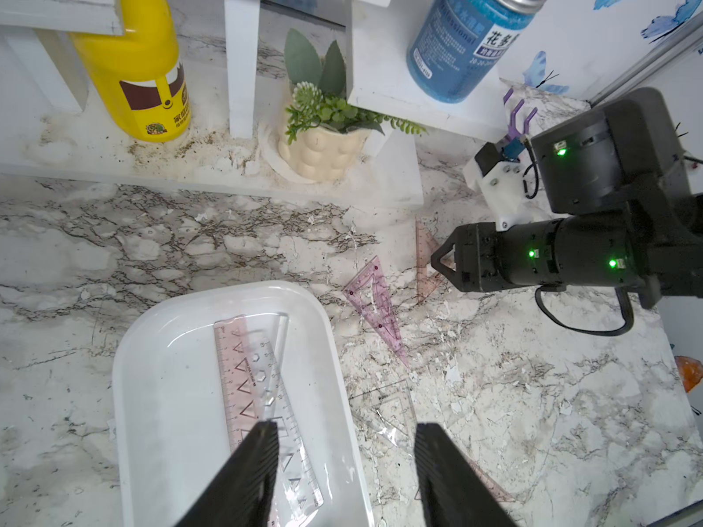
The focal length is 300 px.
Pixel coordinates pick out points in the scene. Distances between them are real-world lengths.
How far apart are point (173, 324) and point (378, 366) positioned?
0.215 m

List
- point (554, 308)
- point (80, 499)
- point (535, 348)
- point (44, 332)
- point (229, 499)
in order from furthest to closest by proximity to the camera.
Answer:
1. point (554, 308)
2. point (535, 348)
3. point (44, 332)
4. point (80, 499)
5. point (229, 499)

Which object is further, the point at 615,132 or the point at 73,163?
the point at 73,163

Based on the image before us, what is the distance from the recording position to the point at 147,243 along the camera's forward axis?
0.291 metres

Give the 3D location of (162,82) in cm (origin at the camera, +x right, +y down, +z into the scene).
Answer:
(-16.0, -14.3, 24.8)

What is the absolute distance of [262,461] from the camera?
78mm

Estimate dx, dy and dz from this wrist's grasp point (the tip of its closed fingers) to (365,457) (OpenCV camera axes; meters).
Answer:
(0.016, 0.139, 0.213)

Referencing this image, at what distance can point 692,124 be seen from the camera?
0.576 m

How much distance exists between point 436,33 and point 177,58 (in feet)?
0.698

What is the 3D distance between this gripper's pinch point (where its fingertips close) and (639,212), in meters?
0.215

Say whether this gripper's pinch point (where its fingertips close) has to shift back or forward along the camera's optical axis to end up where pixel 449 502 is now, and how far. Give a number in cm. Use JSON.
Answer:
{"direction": "back", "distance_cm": 2.9}

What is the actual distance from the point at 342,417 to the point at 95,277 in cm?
25.8

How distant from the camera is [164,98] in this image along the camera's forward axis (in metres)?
0.260

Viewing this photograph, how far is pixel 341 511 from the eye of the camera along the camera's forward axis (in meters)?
0.272

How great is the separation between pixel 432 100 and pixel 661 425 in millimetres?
600

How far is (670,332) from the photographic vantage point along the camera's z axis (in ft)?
1.930

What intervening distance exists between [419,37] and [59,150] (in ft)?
1.100

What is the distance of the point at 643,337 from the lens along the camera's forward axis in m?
0.511

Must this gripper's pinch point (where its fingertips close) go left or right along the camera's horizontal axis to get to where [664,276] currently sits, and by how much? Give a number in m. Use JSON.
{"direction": "right", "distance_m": 0.184}

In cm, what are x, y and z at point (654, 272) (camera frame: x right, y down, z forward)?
(17.9, 0.5, 17.8)

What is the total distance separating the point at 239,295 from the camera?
254 mm

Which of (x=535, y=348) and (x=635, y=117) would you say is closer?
(x=635, y=117)

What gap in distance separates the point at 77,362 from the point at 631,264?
16.62 inches

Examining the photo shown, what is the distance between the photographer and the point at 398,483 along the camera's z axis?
0.311 metres

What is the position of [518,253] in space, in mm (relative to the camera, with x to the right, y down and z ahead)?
(144, -7, 259)

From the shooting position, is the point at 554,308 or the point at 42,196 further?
the point at 554,308

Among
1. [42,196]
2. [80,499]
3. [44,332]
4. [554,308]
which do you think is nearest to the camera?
[80,499]
